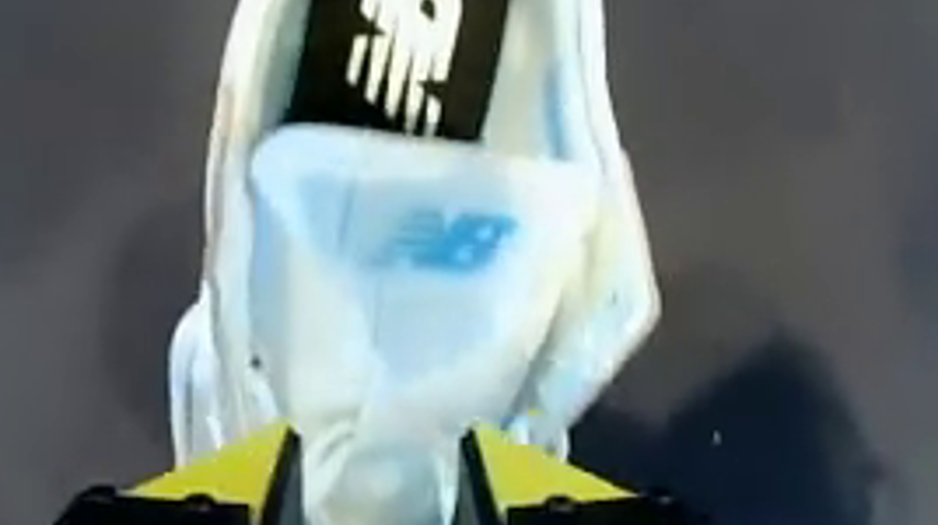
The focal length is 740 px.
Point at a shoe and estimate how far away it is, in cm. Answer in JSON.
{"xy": [397, 103], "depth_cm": 22.6}
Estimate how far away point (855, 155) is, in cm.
26.3
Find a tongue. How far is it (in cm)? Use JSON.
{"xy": [414, 260], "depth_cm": 15.1}
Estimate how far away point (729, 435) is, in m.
0.257
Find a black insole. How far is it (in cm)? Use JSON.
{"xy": [383, 22], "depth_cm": 22.3}
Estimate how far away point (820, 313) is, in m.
0.261
